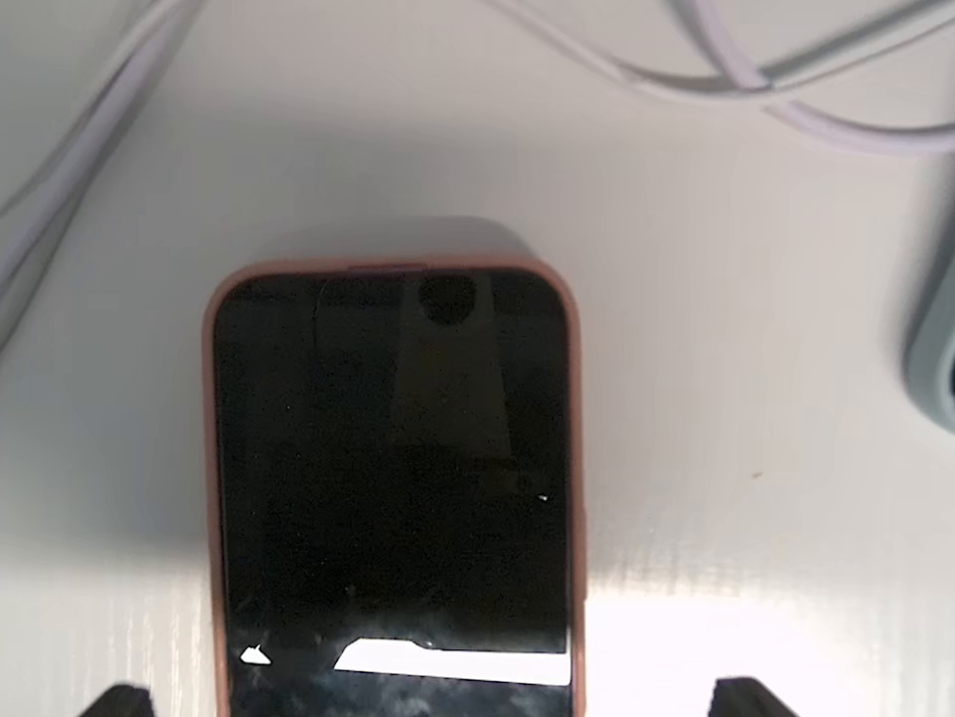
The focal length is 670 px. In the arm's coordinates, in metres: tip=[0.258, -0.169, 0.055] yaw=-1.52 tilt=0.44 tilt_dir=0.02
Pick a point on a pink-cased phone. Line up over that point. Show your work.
Pink-cased phone: pixel (394, 502)
Spot straight below the gripper: (433, 579)
Gap right in the picture ≈ -0.007 m
Gap up in the picture ≈ 0.014 m
Picture right, in the arm's axes = (cos(yaw), sin(yaw)) = (cos(-1.52), sin(-1.52)) = (0.051, -0.999)
Picture up, in the arm's axes = (-sin(yaw), cos(yaw)) = (0.999, 0.051)
Move = gap right * picture right + gap up * picture up = -0.007 * (0.051, -0.999) + 0.014 * (0.999, 0.051) = (0.014, 0.008) m
New position = tip + move = (0.258, -0.169) + (0.014, 0.008) = (0.272, -0.161) m
Length of the move = sqrt(0.014^2 + 0.008^2) = 0.016 m
Lined up already (within 0.02 m)? 0.016 < 0.02, so yes
